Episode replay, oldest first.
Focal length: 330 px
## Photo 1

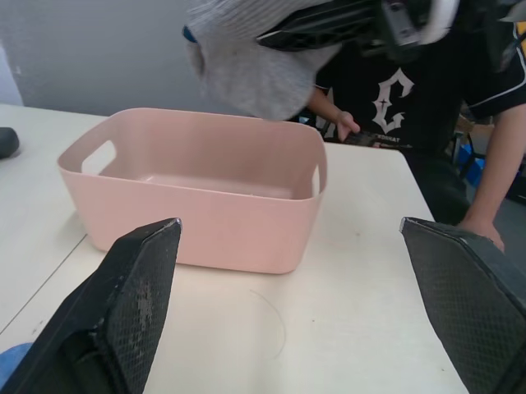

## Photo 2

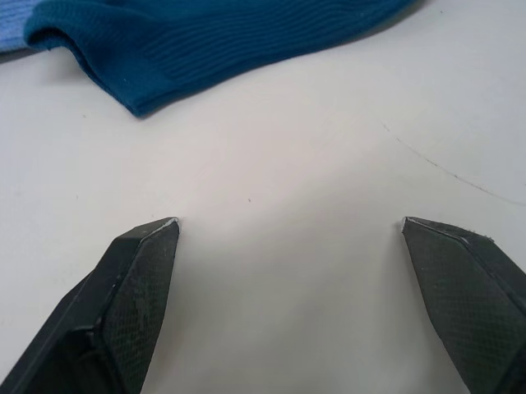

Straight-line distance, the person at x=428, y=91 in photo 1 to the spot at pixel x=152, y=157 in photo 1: 69.0 centimetres.
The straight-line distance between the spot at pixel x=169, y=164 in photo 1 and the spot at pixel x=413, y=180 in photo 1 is 35.3 centimetres.
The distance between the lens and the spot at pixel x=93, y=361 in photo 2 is 5.8 centimetres.
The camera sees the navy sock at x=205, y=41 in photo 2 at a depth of 13.5 centimetres.
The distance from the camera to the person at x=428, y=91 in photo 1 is 78.5 centimetres.
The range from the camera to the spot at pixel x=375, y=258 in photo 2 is 10.0 centimetres.
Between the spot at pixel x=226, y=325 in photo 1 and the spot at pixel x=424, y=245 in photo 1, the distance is 21.0 centimetres.
